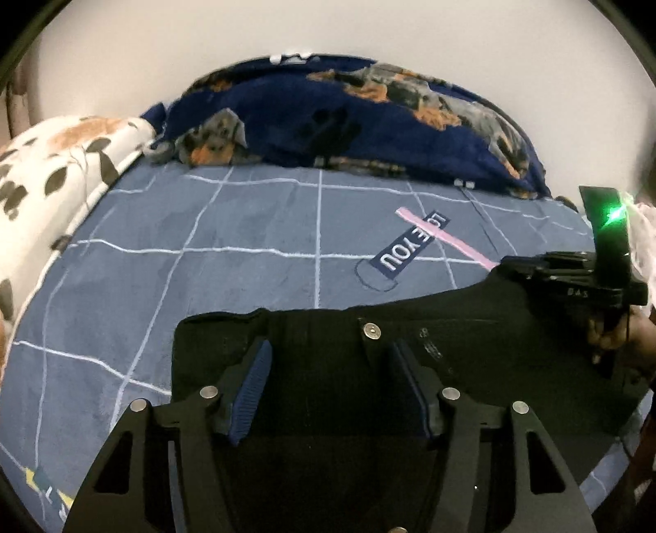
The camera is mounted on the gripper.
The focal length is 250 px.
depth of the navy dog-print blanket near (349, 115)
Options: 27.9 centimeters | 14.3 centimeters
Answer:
27.9 centimeters
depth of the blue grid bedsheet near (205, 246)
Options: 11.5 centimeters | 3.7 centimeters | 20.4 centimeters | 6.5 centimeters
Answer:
20.4 centimeters
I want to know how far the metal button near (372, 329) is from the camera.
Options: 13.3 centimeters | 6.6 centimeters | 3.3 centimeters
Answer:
13.3 centimeters
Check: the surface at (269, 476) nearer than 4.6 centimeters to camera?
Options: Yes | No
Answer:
No
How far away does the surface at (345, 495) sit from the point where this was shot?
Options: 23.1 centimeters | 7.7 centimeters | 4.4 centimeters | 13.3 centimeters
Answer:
7.7 centimeters
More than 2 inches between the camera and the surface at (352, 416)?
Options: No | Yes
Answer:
Yes
